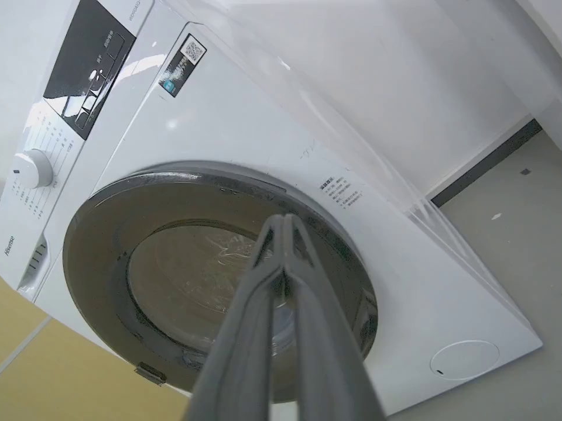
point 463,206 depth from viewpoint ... 84 cm
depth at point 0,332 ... 91 cm
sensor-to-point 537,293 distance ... 55 cm
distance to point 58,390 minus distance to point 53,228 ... 46 cm
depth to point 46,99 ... 36 cm
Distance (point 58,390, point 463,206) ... 142 cm
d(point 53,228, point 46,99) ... 21 cm
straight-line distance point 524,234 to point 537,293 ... 15 cm
